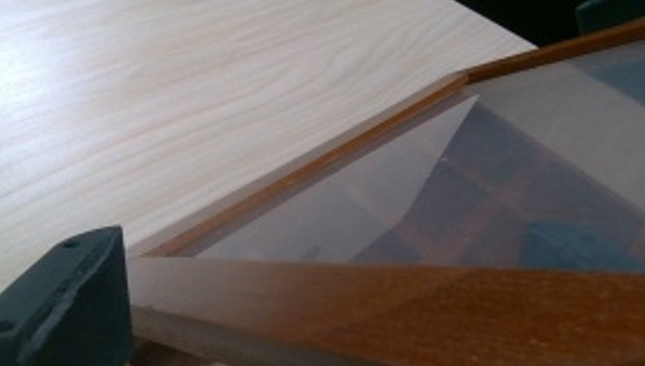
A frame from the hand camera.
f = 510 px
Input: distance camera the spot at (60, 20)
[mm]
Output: 362 millimeters
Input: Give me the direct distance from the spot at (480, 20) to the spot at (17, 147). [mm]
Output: 471 millimeters
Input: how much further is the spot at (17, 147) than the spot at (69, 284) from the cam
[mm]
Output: 194 millimeters
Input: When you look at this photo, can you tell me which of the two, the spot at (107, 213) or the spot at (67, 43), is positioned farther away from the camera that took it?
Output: the spot at (67, 43)
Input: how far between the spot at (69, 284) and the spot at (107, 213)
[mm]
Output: 193 millimeters
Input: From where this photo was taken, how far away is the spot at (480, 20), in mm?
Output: 568 millimeters
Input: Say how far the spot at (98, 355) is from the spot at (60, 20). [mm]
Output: 356 millimeters
